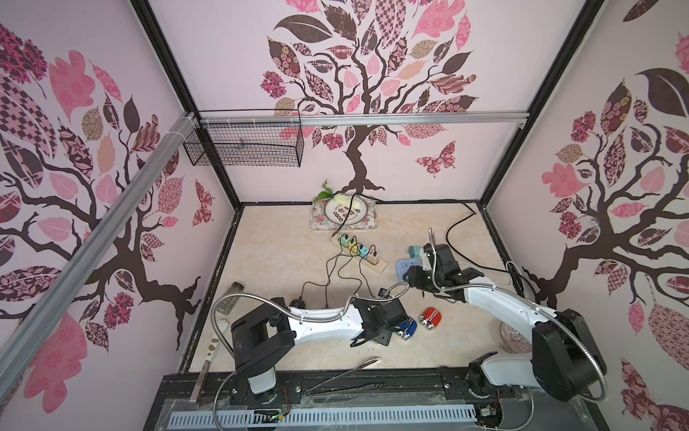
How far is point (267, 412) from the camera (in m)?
0.733
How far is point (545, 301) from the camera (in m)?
0.903
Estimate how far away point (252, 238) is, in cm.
110.8
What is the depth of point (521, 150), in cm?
102.5
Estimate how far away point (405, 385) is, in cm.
76.4
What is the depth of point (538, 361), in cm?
45.3
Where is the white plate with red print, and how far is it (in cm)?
(358, 212), 118.4 cm
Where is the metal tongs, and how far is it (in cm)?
(377, 360), 80.5 cm
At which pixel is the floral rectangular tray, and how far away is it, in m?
(318, 220), 1.159 m
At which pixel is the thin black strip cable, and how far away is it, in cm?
(357, 194), 123.7 cm
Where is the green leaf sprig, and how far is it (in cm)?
(327, 193), 120.8 cm
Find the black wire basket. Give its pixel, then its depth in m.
(281, 145), 0.809 m
